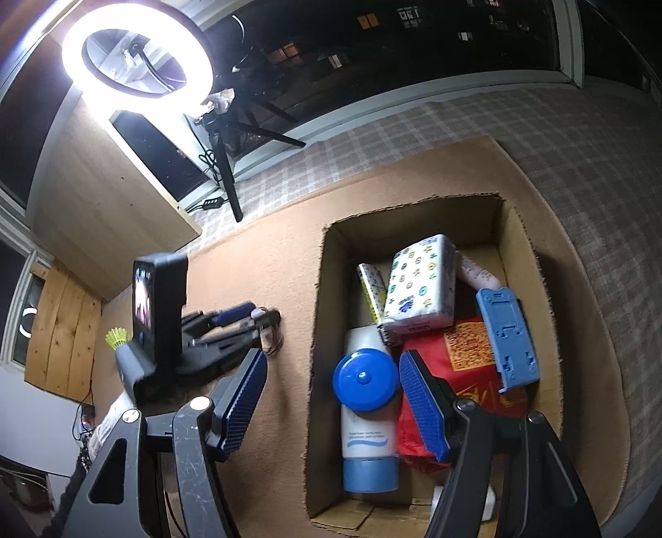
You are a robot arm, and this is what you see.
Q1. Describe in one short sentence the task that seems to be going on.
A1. Two hand-held grippers are being used to pack or pick items in a cardboard box.

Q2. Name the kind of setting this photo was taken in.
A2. Indoors, beside windows at night

Q3. What's the spatial distance between the tripod seen at column 226, row 174 and the yellow shuttlecock seen at column 117, row 337? A rough figure will do. Say it as you would aloud.
A3. Forty-four centimetres.

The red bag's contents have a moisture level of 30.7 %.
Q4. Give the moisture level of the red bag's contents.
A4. 30.7 %

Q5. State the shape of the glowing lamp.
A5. A ring

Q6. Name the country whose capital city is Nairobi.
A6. Kenya

